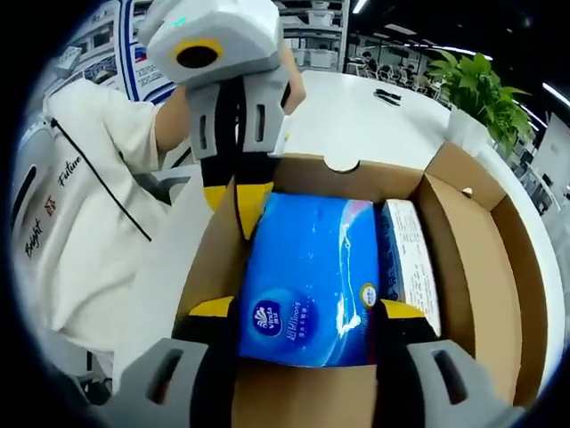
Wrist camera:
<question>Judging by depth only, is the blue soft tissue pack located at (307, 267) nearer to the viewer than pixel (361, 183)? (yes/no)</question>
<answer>Yes</answer>
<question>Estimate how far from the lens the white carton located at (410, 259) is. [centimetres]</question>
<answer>~11.4 centimetres</answer>
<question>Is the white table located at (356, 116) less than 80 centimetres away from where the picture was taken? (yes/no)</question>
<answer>Yes</answer>
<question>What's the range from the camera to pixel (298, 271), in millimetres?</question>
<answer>~112 millimetres</answer>
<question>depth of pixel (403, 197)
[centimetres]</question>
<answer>~15.4 centimetres</answer>
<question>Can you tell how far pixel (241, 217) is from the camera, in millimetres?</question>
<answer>~134 millimetres</answer>
